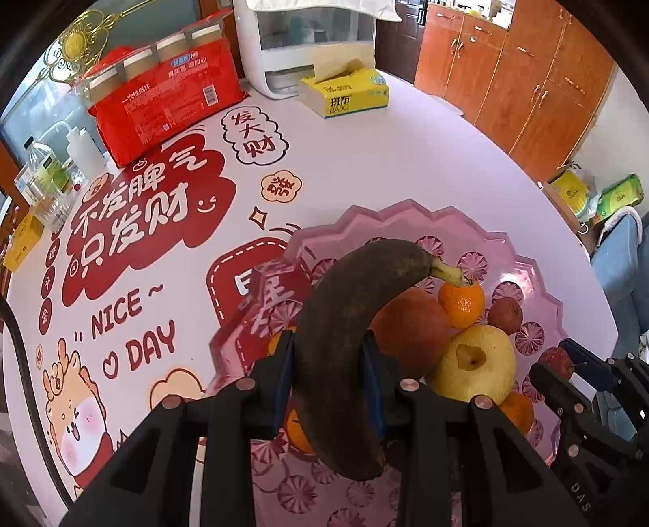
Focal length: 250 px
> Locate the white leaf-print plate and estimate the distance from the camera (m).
White leaf-print plate not visible.
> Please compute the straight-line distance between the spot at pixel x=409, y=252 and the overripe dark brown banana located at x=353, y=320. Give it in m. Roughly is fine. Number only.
0.05
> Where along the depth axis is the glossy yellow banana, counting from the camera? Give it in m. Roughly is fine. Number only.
Not in the image.
